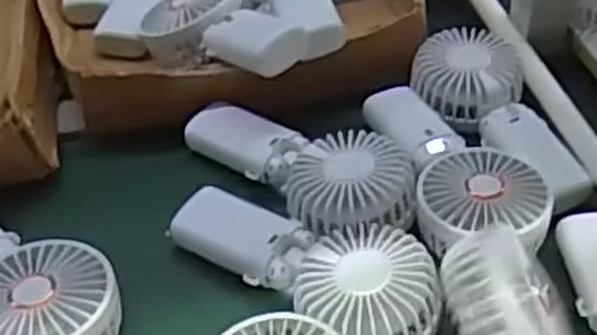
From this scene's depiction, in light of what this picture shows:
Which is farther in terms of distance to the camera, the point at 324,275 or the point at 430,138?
the point at 430,138

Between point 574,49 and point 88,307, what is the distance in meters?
0.429

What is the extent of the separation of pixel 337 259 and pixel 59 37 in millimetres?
290

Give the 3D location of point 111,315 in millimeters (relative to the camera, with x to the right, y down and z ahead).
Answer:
(-106, 85, 509)

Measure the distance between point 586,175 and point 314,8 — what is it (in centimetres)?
23.7

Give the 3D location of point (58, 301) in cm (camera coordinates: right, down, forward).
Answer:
(-13.5, 7.5, 50.3)

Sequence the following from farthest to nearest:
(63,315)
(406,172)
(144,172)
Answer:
(144,172) > (406,172) > (63,315)

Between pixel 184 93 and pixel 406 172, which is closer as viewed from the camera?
pixel 406 172

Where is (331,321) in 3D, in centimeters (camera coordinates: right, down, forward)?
(1.9, 8.7, 48.6)

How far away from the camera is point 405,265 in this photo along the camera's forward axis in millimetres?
507

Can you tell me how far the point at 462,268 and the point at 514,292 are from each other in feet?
0.110

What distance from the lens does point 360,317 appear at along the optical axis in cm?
48.8

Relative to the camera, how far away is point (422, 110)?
634 mm

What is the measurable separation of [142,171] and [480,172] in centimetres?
24.7

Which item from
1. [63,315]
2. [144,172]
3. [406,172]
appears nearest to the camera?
[63,315]

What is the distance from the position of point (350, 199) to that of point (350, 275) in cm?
6.9

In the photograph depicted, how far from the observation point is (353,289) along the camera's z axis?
497mm

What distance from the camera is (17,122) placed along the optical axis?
59.8cm

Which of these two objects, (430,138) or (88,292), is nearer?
(88,292)

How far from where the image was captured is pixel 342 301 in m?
0.493

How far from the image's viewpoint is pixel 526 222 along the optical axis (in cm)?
53.0

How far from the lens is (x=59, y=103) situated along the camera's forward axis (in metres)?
0.689

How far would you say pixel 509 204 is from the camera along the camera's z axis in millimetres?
538
